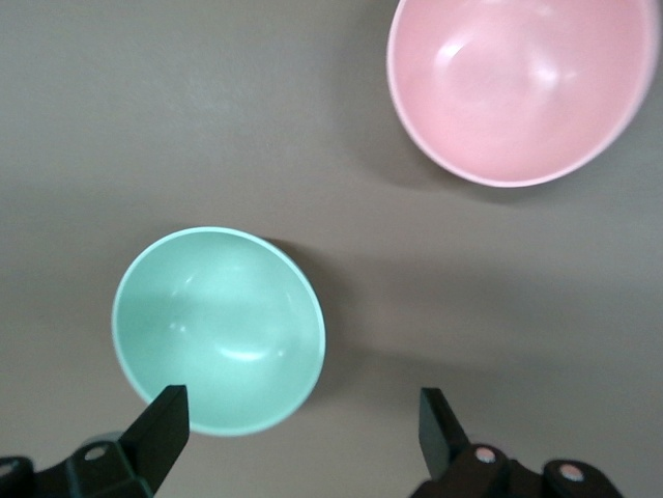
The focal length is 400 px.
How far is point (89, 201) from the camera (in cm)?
29.6
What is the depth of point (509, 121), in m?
0.254
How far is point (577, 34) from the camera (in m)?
0.230
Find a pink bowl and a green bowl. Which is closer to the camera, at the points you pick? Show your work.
Pink bowl: pixel (512, 90), depth ~ 25.2 cm
Green bowl: pixel (218, 315), depth ~ 29.9 cm
Depths: 25.2 < 29.9
Closer to the camera: pink bowl
